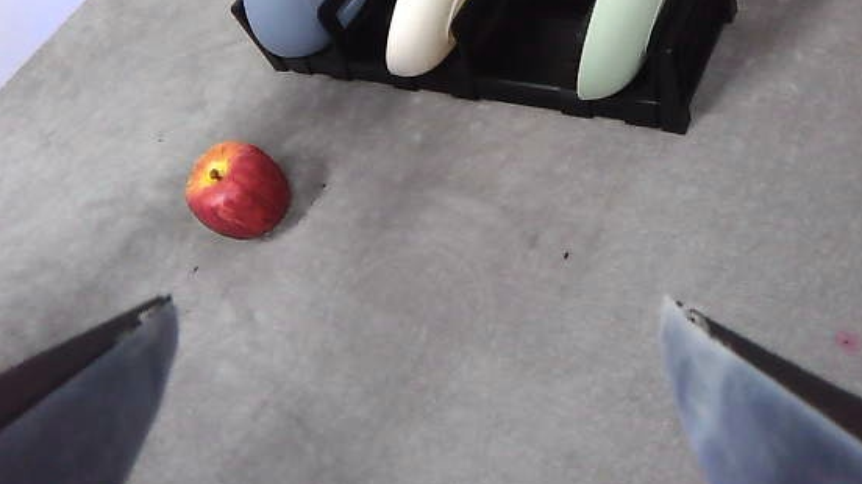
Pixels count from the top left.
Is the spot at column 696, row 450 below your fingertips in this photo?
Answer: Yes
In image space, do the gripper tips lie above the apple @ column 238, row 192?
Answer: No
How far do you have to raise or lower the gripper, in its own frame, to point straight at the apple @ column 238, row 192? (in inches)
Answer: Down by 4.8in
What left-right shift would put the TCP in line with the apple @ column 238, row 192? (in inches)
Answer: Left by 5.6in
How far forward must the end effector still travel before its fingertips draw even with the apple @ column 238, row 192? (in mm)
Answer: 360mm
